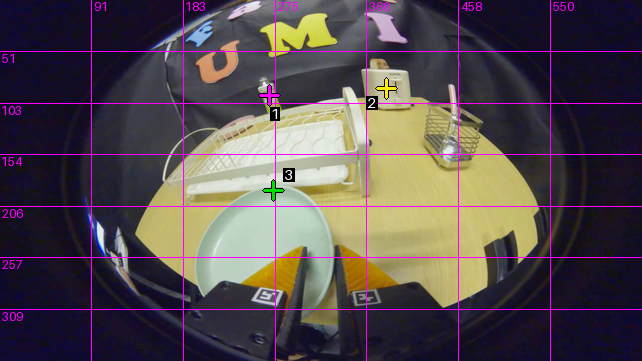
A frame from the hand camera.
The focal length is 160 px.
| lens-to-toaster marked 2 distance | 38.9cm |
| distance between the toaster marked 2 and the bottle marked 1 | 40.9cm |
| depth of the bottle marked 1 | 48.0cm |
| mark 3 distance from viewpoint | 20.9cm |
